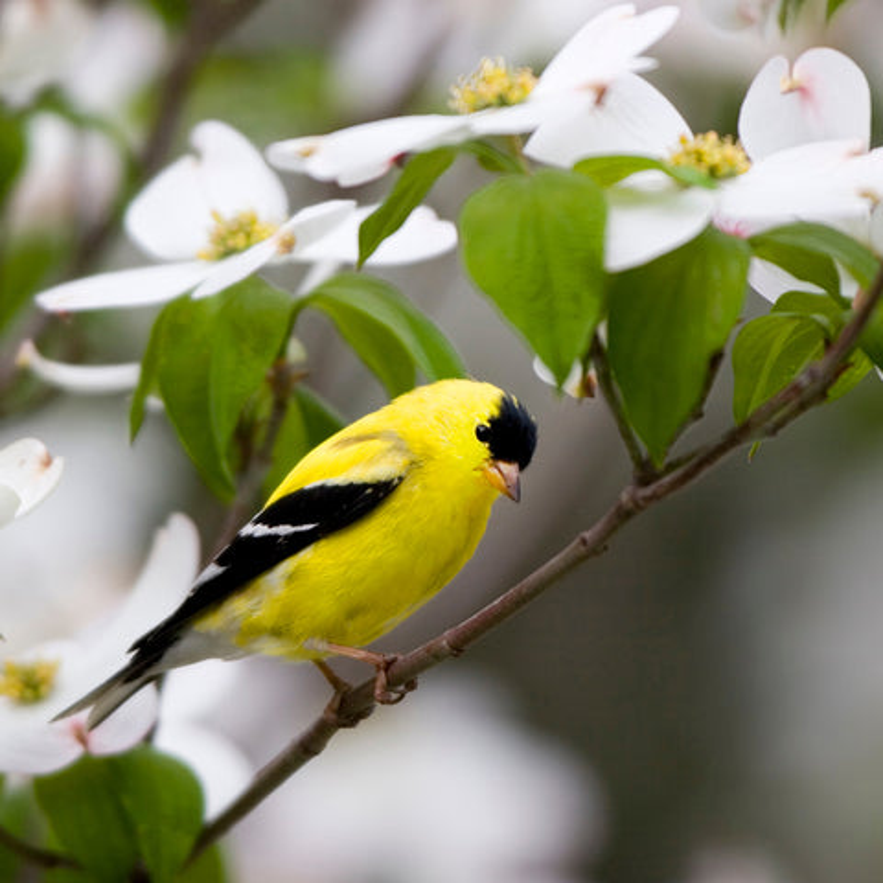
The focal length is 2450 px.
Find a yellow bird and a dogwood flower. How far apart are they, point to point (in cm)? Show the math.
Yellow bird: pixel (346, 539), depth ≈ 50.4 cm
Dogwood flower: pixel (225, 229), depth ≈ 54.4 cm
Offset across the image ≈ 7.3 cm
Depth offset = 54.4 − 50.4 = 4.0 cm
Distance = √(offset across the image² + depth offset²) = √(7.3² + 4.0²) = 8.3 cm
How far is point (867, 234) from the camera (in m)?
0.43
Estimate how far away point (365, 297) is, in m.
0.48
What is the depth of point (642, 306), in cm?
40.6
